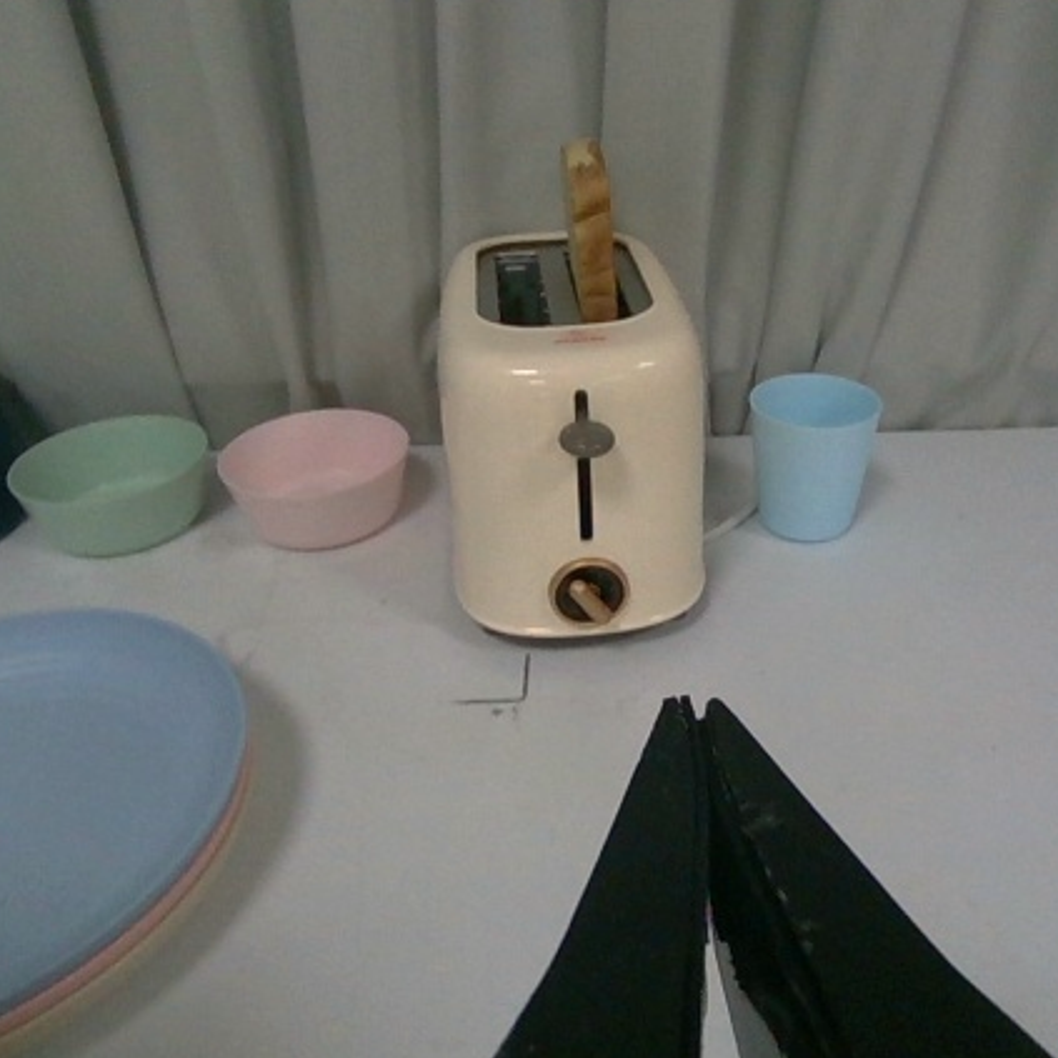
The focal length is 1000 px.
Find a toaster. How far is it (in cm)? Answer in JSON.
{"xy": [574, 418], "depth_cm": 45.2}
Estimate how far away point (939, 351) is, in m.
0.689
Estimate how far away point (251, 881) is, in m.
0.404
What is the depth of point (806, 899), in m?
0.072
